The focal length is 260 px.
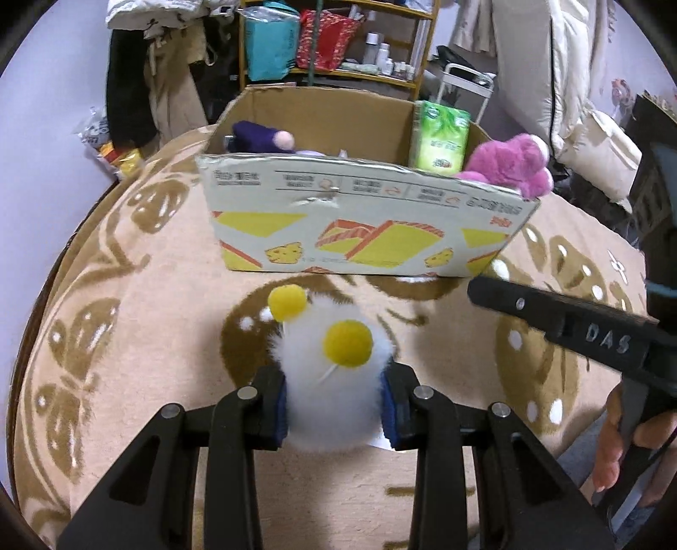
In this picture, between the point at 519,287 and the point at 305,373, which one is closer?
the point at 305,373

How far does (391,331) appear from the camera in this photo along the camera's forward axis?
205 mm

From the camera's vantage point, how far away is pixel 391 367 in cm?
9.4

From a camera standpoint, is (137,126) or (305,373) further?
(137,126)

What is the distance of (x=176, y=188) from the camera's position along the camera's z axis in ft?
0.930

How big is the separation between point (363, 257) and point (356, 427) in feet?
0.457

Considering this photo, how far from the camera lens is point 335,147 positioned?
0.263m

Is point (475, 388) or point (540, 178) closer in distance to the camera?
point (540, 178)

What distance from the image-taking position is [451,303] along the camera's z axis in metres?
0.225

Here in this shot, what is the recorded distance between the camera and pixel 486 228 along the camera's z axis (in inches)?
7.05

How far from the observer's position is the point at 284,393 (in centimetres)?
8.0

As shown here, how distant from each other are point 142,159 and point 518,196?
44.09 inches

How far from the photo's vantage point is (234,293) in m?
0.202

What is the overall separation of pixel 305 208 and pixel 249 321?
0.097 m

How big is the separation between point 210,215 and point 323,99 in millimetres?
162

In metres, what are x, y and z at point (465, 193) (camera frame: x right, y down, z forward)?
(0.084, -0.053, 0.148)

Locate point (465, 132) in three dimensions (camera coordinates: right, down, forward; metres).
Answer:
(0.132, -0.146, 0.212)
